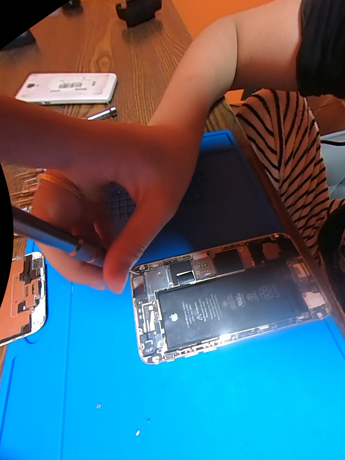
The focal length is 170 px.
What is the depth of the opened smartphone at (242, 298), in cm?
12.7
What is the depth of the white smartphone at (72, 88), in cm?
25.7
